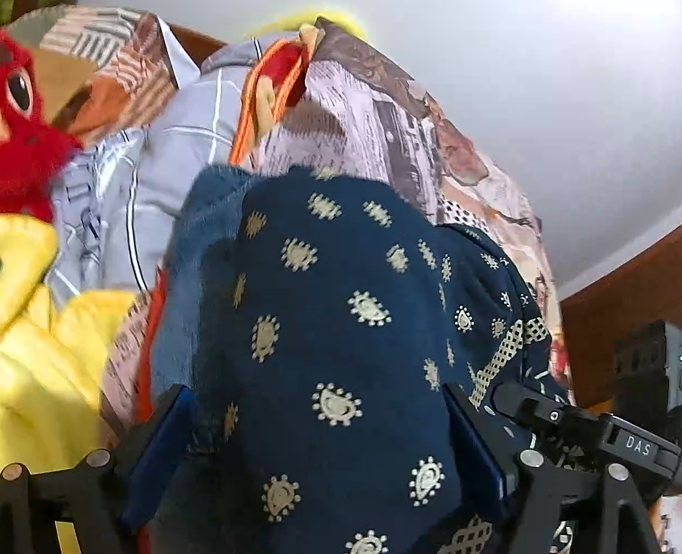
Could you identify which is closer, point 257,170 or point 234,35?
point 257,170

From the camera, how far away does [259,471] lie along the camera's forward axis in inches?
2.85

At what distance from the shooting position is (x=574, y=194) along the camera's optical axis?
142.4 centimetres

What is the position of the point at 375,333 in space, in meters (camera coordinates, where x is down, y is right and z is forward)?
(0.015, 0.009, 0.088)

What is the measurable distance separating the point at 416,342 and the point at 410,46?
49.18 inches

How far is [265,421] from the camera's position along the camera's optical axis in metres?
0.08

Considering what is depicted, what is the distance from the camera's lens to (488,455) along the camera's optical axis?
6.8 cm

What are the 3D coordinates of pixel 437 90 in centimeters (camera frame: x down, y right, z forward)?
(-71.6, 37.7, 112.5)

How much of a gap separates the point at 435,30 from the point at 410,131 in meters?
0.88

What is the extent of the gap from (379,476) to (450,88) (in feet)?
4.45

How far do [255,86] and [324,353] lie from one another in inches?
12.36

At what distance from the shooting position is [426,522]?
0.06m

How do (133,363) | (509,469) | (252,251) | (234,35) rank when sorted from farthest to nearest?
(234,35) > (133,363) > (252,251) > (509,469)

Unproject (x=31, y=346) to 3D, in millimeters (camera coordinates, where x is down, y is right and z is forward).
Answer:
(35, -168, 125)

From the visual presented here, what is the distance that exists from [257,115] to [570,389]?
2.435 feet

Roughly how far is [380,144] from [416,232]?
0.27 meters

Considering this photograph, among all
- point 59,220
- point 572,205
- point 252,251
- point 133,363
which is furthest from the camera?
point 572,205

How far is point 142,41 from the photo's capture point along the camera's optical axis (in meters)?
0.44

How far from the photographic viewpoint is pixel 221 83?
29.6 cm

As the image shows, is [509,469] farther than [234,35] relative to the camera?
No

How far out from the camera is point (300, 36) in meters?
0.35

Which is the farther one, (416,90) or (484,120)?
(484,120)

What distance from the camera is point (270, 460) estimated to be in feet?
0.24
